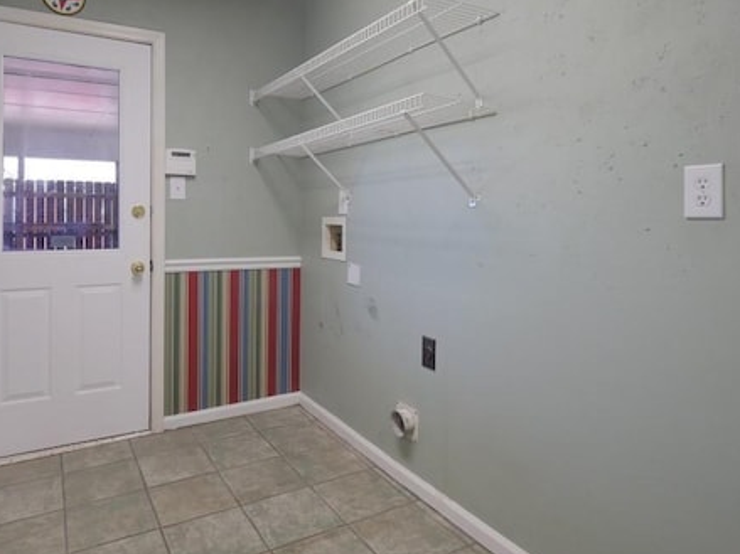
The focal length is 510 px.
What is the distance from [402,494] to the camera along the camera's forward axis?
7.51 ft

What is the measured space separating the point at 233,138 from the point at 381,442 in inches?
72.3

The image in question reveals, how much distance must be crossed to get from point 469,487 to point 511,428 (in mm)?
344

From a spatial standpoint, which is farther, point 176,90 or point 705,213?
point 176,90

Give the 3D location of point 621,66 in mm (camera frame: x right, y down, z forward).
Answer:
(692, -589, 1416)

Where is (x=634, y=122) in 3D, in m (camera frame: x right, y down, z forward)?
(0.71, -0.43, 1.40)

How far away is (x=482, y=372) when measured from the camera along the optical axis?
1.94m

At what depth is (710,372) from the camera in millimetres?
1325

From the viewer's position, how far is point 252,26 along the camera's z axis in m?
2.83

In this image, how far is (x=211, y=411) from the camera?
2949 mm

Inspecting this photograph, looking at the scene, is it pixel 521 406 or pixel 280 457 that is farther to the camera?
pixel 280 457

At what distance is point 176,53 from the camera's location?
8.58 feet

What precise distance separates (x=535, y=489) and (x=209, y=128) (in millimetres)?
2332

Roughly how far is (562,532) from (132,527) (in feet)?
5.00

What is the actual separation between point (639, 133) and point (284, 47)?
7.36ft

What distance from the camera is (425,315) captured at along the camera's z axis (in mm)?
2178

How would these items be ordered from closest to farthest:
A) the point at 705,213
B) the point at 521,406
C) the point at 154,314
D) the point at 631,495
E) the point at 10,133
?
the point at 705,213 → the point at 631,495 → the point at 521,406 → the point at 10,133 → the point at 154,314

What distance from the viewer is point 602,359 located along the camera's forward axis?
5.10 ft

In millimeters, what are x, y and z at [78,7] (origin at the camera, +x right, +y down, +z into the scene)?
(-1485, -1372, 2332)

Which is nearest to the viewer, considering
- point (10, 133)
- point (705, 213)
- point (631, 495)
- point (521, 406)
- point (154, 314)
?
point (705, 213)

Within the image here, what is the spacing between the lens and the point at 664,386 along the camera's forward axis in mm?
1417

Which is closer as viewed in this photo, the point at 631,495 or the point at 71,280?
the point at 631,495

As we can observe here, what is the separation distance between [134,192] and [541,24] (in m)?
2.08
